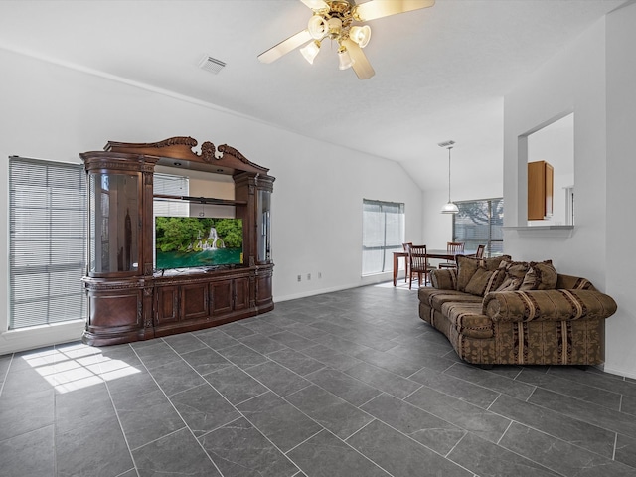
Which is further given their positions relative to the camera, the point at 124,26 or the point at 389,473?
the point at 124,26

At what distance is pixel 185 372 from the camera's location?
2639 millimetres

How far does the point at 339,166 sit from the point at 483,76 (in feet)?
10.3

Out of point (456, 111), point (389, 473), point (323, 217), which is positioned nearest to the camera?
point (389, 473)

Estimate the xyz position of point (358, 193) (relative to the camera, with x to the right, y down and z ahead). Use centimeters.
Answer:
(88, -99, 670)

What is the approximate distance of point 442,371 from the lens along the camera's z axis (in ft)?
8.66

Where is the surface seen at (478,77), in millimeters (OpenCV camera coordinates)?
(1863, -1875, 3543)

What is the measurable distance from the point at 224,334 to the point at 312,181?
3.23 meters

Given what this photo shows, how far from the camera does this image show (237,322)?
4.08 m

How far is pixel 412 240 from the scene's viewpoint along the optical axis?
8.43m

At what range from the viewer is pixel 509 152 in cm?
397

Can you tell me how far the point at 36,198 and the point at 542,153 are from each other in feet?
25.0

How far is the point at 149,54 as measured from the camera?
3.11m

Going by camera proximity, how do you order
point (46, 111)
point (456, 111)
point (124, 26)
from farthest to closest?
point (456, 111), point (46, 111), point (124, 26)

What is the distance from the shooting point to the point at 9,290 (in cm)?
310

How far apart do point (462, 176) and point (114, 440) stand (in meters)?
7.80

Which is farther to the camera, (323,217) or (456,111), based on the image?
(323,217)

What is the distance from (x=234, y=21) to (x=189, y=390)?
10.0 ft

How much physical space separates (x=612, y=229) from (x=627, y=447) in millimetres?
1754

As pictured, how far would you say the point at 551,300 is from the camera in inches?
101

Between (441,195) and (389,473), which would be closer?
(389,473)

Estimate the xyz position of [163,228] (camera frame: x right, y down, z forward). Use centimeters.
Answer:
(-186, -13, 367)

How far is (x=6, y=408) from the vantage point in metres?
2.09
